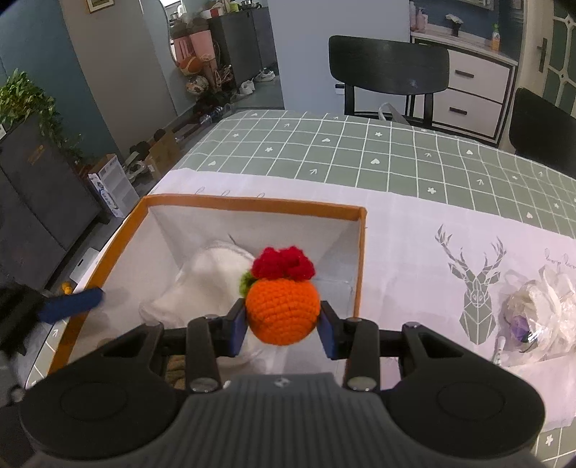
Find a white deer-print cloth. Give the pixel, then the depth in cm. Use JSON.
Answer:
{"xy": [432, 252], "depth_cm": 29.5}

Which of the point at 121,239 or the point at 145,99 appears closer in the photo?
the point at 121,239

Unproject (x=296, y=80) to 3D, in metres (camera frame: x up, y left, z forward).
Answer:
(1.144, -0.081, 1.679)

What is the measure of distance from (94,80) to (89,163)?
0.668 metres

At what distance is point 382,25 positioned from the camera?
1146 mm

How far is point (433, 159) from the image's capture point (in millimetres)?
404

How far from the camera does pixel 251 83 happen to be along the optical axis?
2630mm

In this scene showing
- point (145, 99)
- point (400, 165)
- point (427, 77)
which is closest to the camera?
point (400, 165)

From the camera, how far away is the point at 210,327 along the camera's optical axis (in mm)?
91

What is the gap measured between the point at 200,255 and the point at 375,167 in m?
0.299

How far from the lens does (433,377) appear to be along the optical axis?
0.178 feet

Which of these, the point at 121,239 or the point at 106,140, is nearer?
the point at 121,239

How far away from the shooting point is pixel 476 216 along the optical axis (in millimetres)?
318

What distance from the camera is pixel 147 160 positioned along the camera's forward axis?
162.8 centimetres

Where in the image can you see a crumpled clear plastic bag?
(536, 317)

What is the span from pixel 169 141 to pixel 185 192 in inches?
63.07

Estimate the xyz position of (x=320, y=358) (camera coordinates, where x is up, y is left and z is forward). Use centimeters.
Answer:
(-10.7, -3.3, 23.1)

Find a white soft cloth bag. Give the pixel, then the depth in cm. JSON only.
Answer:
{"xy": [209, 277], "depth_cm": 25.8}

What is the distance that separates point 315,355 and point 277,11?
191.9cm

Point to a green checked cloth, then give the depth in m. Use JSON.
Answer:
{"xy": [360, 151], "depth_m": 0.437}

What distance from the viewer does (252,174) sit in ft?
1.410

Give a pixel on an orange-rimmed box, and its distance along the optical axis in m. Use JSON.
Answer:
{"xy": [252, 203], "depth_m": 0.221}
